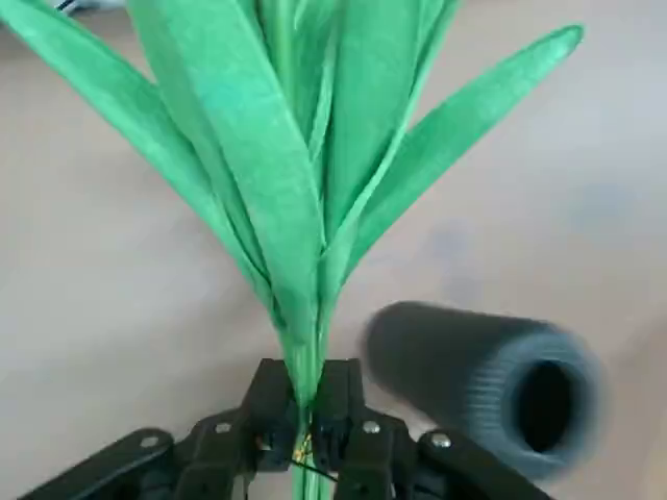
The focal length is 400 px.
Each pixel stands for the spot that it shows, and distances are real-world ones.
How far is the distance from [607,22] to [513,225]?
0.967 ft

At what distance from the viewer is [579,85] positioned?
48.3 cm

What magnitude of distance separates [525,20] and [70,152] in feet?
1.664

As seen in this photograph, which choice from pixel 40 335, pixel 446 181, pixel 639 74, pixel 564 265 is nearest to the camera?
pixel 40 335

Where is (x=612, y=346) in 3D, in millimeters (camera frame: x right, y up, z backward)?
(328, -110, -475)

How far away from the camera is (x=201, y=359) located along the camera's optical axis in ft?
1.202

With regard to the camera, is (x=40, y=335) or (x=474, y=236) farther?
(x=474, y=236)

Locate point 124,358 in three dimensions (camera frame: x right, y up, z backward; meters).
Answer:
(-0.186, -0.092, -0.351)

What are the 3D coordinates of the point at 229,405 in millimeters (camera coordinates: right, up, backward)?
(-98, -139, -369)

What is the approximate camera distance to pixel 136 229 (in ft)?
1.178

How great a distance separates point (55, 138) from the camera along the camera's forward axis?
0.348m

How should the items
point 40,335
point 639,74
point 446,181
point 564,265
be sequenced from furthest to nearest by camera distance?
point 639,74, point 564,265, point 446,181, point 40,335

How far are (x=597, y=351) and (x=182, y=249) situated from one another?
47.4cm

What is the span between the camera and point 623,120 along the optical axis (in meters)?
0.496

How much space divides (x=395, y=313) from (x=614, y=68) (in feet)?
1.393

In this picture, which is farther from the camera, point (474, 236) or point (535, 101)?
point (535, 101)

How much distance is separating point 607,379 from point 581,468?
4.15 inches

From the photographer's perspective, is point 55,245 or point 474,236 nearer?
point 55,245

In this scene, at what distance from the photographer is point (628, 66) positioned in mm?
502

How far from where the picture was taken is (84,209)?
1.149 ft

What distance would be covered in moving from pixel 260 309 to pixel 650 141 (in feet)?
1.716

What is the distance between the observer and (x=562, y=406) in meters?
0.239

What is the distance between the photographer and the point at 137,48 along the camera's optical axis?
0.362 m
